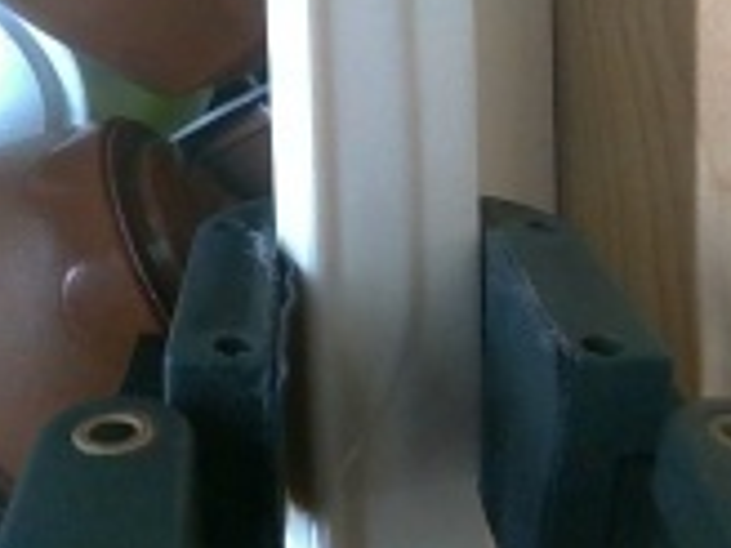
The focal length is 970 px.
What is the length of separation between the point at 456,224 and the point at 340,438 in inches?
0.87

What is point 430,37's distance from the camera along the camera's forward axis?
8.6 centimetres

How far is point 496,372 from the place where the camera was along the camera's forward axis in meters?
0.087

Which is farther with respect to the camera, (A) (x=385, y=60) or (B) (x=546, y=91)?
(B) (x=546, y=91)

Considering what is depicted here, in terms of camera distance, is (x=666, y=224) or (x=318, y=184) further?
(x=666, y=224)

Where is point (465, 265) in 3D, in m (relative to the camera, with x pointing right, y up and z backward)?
(0.009, 0.001, -0.090)

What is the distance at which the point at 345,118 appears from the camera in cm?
8.3

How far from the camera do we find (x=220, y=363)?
0.072m

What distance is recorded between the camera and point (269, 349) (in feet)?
0.245

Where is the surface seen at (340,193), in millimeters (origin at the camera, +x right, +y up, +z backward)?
(-2, 7, -84)

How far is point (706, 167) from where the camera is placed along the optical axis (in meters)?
0.119

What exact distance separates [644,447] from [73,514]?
1.67 inches

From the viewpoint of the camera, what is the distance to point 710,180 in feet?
0.390

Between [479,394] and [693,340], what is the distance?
0.044 meters

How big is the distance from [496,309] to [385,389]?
1.2 centimetres

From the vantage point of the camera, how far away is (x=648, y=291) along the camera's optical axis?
0.428ft

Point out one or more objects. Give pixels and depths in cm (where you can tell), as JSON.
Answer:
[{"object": "brown capsule", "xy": [11, 305]}, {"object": "box", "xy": [367, 269], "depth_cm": 8.6}]

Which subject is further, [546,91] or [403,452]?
[546,91]
